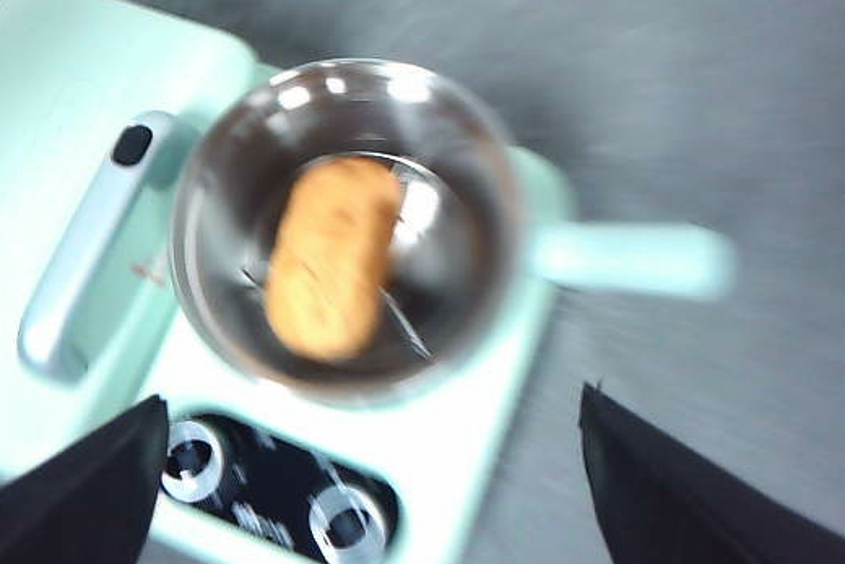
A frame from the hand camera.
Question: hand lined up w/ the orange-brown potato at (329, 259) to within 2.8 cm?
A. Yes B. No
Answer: B.

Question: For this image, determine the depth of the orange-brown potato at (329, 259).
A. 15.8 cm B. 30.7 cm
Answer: B.

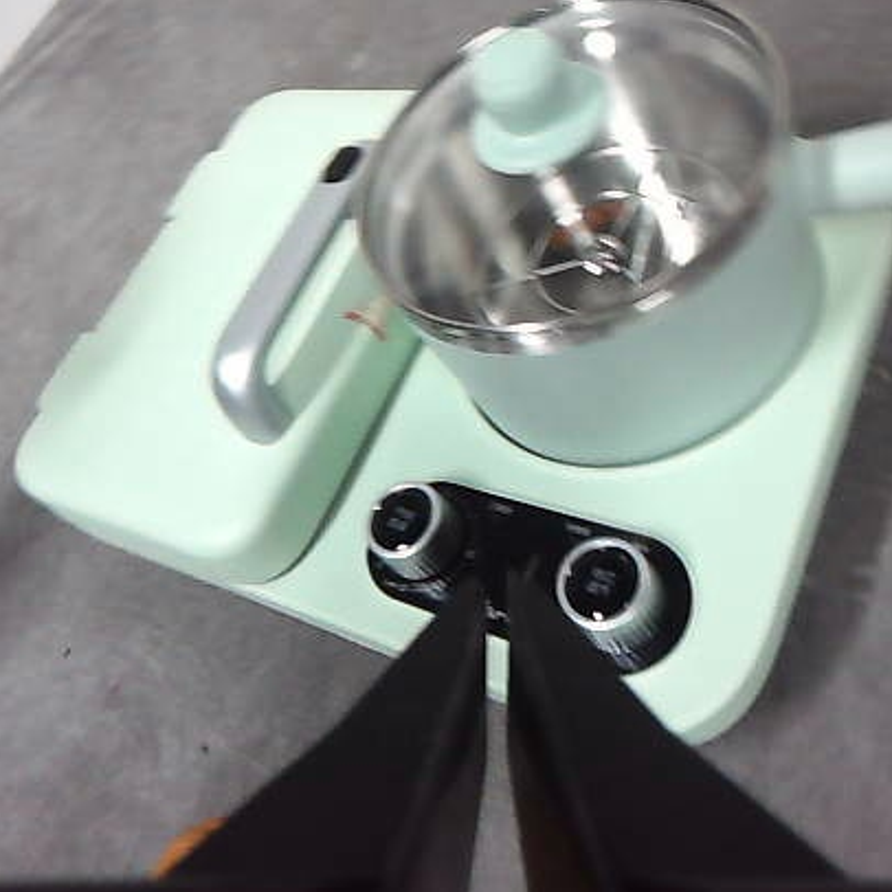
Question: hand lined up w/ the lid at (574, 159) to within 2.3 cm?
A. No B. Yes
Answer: A.

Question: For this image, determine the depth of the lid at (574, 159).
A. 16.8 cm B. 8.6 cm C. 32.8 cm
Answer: C.

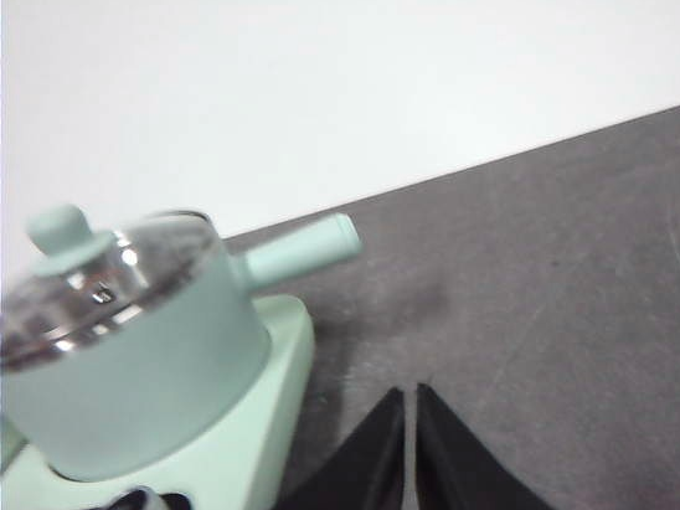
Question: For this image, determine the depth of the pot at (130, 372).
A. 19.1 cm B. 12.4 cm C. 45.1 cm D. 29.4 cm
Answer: D.

